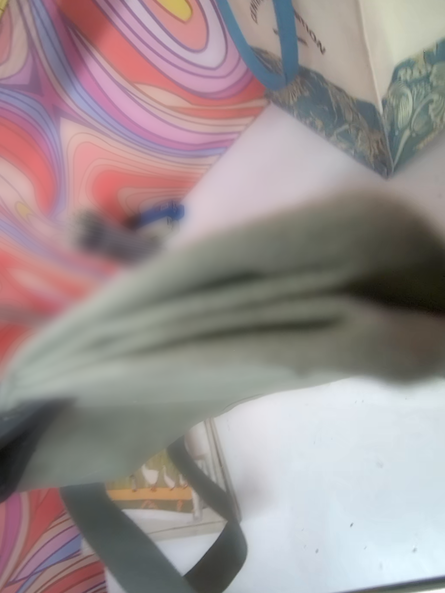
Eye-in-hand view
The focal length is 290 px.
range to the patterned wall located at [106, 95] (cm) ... 54.4
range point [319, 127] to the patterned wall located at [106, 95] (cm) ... 35.1
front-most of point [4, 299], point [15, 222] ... point [15, 222]
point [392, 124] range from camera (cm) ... 36.5
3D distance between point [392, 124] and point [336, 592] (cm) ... 53.9
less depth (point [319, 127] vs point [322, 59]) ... point [322, 59]
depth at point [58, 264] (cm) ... 74.8
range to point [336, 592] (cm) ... 30.3
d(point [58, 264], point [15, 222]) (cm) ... 13.8
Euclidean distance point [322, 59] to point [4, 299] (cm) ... 81.9
